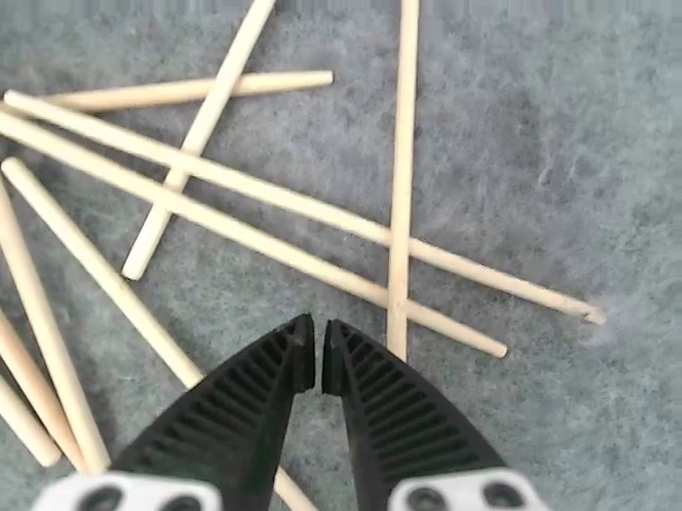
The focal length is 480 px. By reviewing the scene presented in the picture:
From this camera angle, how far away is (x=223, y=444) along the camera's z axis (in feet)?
0.28

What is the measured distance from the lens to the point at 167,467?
7.9 centimetres

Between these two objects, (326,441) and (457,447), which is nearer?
(457,447)

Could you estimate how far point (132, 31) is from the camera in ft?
0.48

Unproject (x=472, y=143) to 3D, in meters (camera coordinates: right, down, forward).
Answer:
(0.041, -0.039, 0.165)

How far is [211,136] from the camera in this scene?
0.495 ft

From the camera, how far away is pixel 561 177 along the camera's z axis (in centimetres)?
16.9

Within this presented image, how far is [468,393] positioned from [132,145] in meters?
0.13

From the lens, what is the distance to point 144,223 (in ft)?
0.47

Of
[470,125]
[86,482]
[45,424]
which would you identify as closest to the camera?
[86,482]

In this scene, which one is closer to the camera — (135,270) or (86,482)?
(86,482)

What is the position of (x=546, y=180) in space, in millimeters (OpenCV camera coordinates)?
(68, -26, 168)

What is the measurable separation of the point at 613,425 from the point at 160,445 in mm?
153

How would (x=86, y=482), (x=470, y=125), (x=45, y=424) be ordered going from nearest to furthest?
(x=86, y=482) → (x=45, y=424) → (x=470, y=125)

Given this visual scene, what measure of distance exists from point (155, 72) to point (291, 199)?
0.06 m

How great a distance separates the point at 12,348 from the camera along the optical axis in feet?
0.44

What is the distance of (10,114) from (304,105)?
85 mm

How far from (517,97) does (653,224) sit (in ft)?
0.22

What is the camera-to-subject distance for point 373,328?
6.12 inches

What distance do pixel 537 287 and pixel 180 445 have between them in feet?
0.41

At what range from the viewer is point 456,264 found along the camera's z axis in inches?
6.21

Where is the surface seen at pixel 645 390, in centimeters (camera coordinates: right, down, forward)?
(10.4, 4.8, 17.2)
